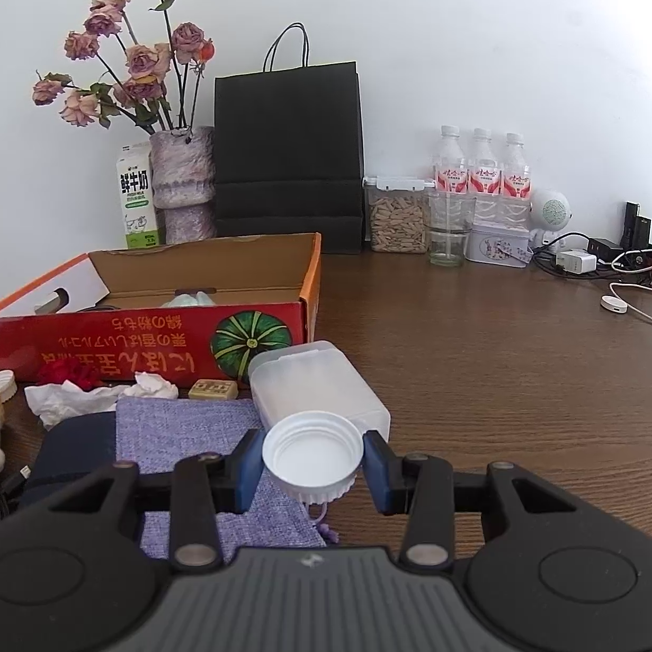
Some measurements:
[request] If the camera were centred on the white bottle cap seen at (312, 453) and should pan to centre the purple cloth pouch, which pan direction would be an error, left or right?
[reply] Right
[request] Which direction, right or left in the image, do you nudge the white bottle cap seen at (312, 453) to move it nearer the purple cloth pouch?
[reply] Left
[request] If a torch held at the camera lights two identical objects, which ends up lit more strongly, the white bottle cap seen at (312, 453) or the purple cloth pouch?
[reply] The white bottle cap
